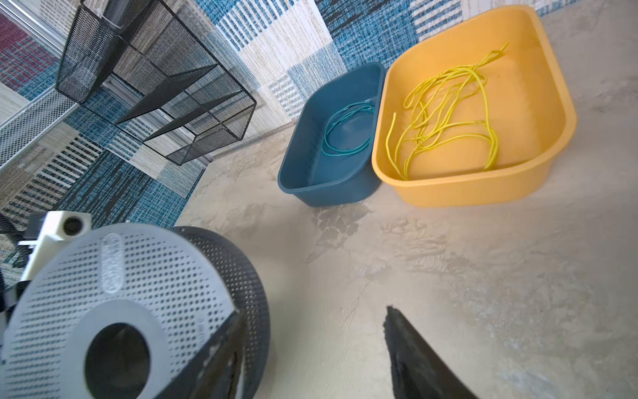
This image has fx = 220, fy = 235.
Give me the range from the camera to the surface at (116,95). Answer in inches. Number only. Answer: 26.7
How far does the yellow tub located at (466,193) lie from the point of view of this shot, in inches? Number only. Answer: 8.4
At what distance from the camera does the blue tub located at (328,190) appear, in inches? Number only. Answer: 11.6
For this photo, is the surface at (556,364) or the surface at (536,186) closer to the camera? Answer: surface at (556,364)
Estimate depth: the surface at (533,301). Answer in inches. Number only. Answer: 7.0
Depth estimate for the surface at (321,369), please. Answer in inches. Number only. Answer: 9.5
Depth reading at the surface at (498,343), in inches? Number only. Answer: 7.0
